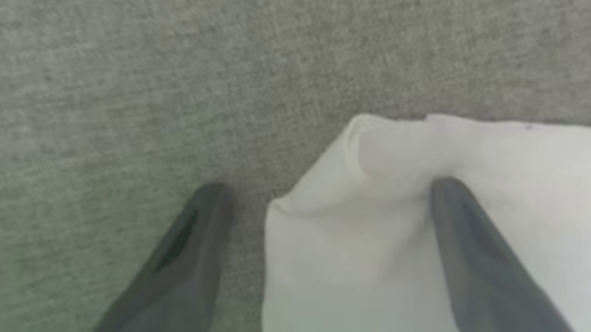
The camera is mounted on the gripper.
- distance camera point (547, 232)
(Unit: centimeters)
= 10.1
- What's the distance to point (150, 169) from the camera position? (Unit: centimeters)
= 9.7
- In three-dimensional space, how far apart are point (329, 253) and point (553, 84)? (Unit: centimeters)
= 5.5
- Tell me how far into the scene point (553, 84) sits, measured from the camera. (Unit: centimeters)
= 9.4
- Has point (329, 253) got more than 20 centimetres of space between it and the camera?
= No
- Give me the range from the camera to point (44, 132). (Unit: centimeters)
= 9.7
